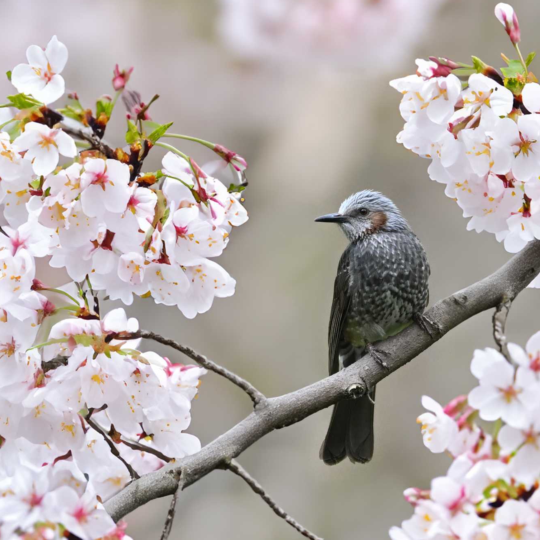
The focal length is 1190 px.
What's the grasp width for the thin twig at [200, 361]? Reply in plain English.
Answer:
roughly 0.4 in
